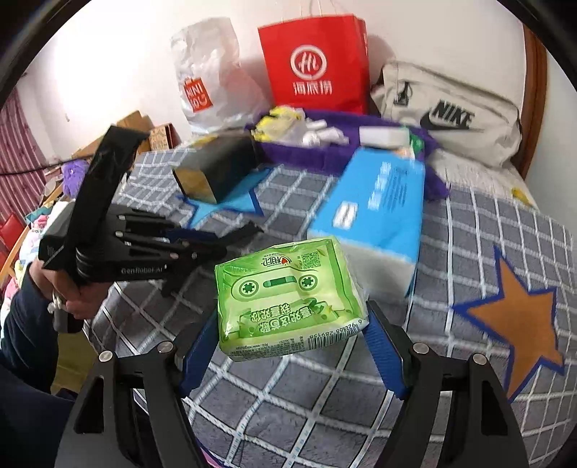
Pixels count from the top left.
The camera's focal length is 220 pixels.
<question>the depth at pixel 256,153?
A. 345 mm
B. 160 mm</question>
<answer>A</answer>
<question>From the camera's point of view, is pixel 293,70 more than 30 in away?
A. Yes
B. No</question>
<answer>B</answer>
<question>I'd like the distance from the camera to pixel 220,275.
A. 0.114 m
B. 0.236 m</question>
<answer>A</answer>
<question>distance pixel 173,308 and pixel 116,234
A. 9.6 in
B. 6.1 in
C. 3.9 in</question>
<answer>C</answer>
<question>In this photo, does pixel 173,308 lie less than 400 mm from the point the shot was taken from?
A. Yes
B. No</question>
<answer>A</answer>
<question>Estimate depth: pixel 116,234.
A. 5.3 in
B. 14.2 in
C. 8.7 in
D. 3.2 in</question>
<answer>A</answer>
